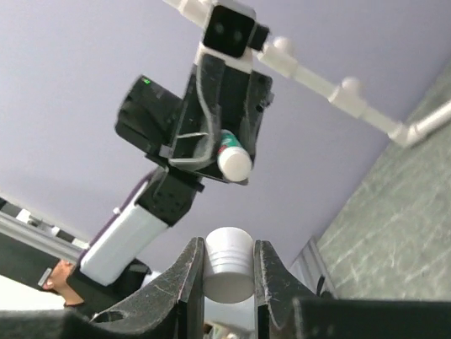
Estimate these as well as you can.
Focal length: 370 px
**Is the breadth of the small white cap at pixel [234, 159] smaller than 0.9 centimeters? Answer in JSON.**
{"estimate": false}

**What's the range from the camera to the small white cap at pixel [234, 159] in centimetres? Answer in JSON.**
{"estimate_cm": 22.6}

